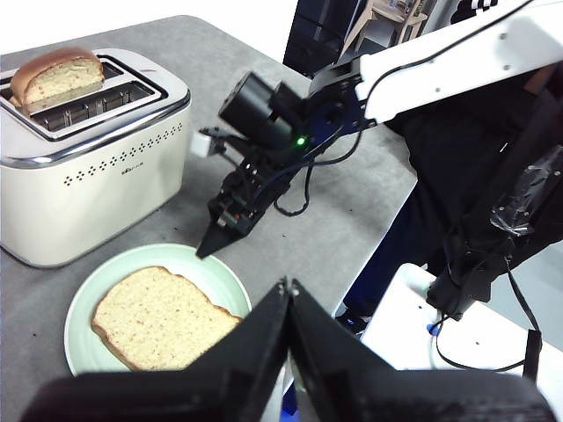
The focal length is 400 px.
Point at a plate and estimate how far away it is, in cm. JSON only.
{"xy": [86, 353], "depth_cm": 42.4}
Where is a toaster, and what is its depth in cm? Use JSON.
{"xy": [92, 162], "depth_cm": 41.4}
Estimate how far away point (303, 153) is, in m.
0.452
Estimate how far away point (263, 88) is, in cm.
41.3
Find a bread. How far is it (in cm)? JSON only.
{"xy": [155, 320], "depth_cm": 45.8}
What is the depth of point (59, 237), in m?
0.450
